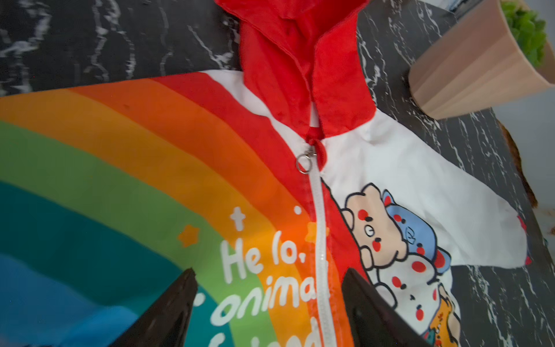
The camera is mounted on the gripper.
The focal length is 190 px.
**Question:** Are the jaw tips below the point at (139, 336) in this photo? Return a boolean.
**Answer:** False

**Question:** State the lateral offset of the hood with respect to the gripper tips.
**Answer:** 3.2 centimeters right

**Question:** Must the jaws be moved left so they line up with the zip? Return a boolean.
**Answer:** False

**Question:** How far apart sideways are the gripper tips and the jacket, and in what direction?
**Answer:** 1.8 centimeters left

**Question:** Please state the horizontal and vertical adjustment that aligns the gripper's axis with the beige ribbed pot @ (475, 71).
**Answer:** 26.1 centimeters right, then 8.1 centimeters up

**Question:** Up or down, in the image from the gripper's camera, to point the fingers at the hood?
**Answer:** Up

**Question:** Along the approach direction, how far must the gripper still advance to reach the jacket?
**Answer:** 9.9 centimeters

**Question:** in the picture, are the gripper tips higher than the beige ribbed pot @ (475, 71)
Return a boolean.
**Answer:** False

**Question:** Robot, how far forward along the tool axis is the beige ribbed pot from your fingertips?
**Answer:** 21.2 centimeters

